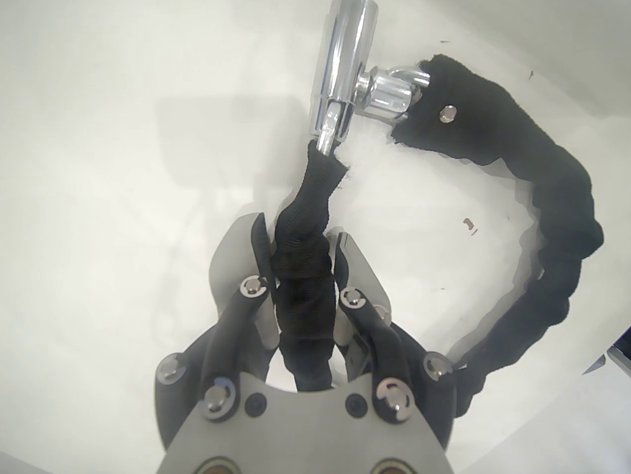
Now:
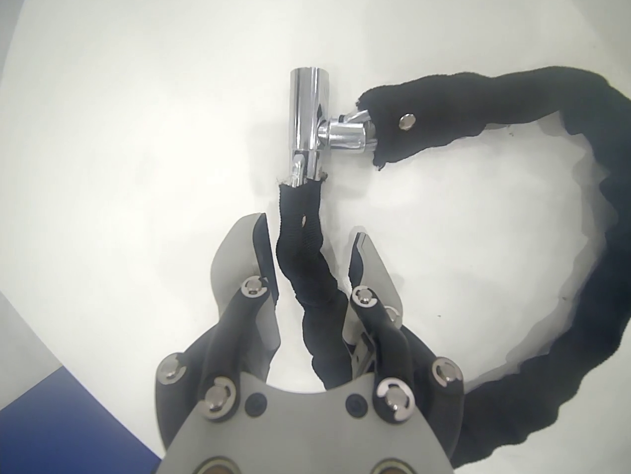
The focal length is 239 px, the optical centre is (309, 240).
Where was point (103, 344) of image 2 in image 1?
[96, 457]
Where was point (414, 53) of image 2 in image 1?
[222, 152]
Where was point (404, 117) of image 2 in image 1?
moved
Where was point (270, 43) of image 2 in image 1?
[90, 181]
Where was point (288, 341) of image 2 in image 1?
hidden
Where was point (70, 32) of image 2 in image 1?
out of view
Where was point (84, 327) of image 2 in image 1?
[71, 450]
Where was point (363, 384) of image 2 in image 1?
on the gripper
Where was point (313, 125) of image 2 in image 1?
moved
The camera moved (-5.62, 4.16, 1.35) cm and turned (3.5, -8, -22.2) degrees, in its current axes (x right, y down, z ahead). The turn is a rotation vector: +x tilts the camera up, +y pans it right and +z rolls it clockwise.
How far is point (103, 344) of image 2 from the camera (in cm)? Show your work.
Match in image 1: (96, 457)
Lens distortion: too large to triangulate
Depth ~ 23.9 cm
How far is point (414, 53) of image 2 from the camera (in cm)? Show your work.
Match in image 1: (222, 152)
Lens distortion: too large to triangulate
Depth ~ 10.5 cm
